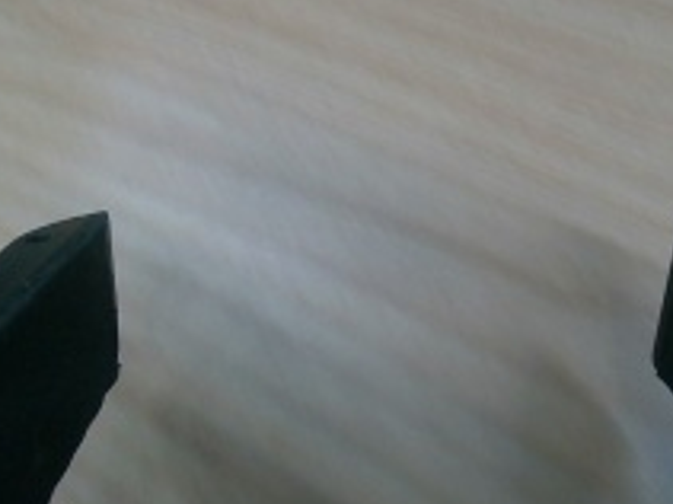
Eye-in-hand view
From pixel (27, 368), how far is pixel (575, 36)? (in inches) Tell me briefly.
The Euclidean distance from pixel (27, 368) to pixel (575, 36) measures 5.1 in.
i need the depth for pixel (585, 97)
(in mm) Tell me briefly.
The estimated depth of pixel (585, 97) from the camera is 143 mm.
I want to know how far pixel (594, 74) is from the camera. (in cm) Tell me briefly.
Relative to the camera, pixel (594, 74) sits at a depth of 14.6 cm.
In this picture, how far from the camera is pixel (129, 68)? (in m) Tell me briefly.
The estimated depth of pixel (129, 68) from the camera is 0.147 m.
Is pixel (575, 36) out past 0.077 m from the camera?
Yes
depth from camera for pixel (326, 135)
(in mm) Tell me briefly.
In camera coordinates, pixel (326, 135) has a depth of 138 mm.
